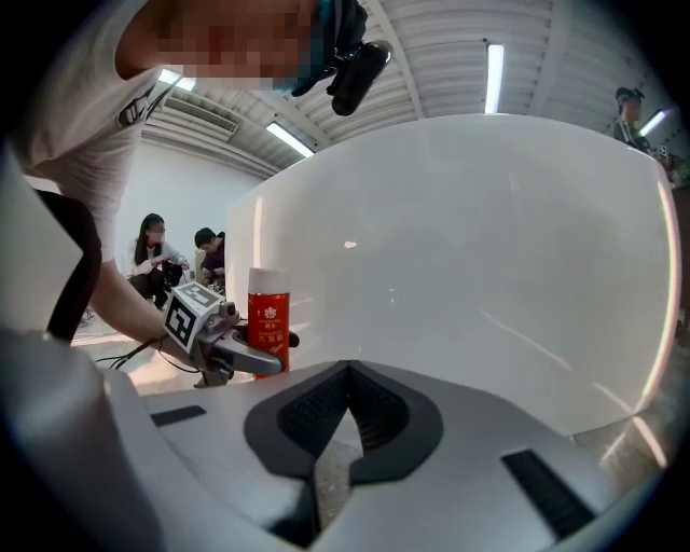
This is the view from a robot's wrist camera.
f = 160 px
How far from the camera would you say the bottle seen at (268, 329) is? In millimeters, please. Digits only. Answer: 188
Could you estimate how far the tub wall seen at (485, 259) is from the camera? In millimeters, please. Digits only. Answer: 223
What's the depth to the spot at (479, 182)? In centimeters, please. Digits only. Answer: 21.1
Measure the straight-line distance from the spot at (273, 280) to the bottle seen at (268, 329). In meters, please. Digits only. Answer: 0.061
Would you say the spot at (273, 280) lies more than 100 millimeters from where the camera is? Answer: yes
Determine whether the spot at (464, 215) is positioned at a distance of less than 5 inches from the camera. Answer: no
